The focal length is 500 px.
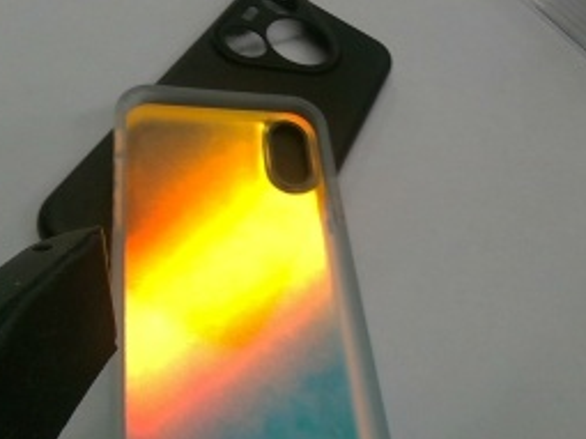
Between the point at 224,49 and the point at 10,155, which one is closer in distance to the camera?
the point at 10,155

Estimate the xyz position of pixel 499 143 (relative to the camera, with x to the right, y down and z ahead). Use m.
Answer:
(0.102, -0.037, 0.244)

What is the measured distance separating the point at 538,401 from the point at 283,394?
0.320 feet

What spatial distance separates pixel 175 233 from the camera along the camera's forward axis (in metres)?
0.163

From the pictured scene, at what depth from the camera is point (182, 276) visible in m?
0.159

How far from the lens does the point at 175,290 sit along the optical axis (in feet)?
0.513

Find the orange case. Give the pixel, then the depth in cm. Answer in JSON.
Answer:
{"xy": [233, 306], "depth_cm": 16.0}

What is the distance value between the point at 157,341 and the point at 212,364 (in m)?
0.018

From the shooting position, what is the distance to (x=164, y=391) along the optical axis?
5.65 inches

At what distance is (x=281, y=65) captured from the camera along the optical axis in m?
0.209

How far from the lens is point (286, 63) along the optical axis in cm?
21.0

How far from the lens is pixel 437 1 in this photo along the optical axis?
29.0 centimetres

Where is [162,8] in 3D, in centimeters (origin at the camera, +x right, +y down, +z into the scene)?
(-5.8, -9.3, 22.2)

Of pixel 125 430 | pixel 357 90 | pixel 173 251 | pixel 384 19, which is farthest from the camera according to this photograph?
pixel 384 19

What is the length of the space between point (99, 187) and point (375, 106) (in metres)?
0.129

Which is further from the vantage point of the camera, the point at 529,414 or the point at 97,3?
the point at 97,3

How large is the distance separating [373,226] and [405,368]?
2.21 inches

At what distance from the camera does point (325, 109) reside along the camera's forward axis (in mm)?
206

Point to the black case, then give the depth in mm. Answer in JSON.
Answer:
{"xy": [302, 65], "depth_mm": 213}
